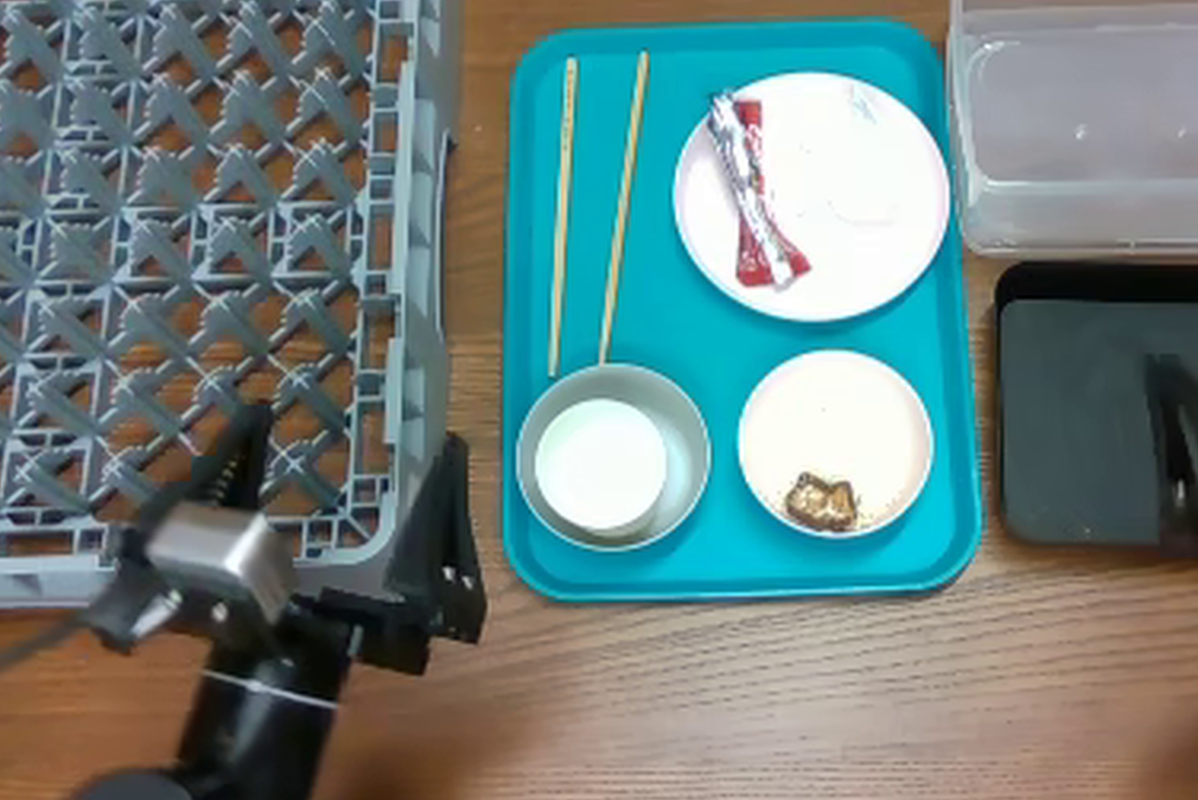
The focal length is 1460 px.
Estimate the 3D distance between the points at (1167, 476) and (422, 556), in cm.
30.2
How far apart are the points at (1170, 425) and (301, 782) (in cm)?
38.1
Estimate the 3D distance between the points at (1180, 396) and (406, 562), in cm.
31.4
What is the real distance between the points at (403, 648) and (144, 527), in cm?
11.9
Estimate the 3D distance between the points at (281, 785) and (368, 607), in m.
0.082
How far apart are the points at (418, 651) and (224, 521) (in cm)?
11.6
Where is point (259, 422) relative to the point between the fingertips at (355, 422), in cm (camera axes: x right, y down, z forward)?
-4.6, 0.1, 1.5
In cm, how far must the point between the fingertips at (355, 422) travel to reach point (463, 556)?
7.7
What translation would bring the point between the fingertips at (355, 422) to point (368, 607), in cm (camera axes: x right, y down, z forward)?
0.9, 7.9, -1.4
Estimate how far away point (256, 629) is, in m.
0.581
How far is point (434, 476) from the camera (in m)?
0.603
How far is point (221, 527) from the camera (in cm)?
65.7
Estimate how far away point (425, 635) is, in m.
0.624
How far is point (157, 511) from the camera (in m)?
0.612
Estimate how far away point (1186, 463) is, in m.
0.595
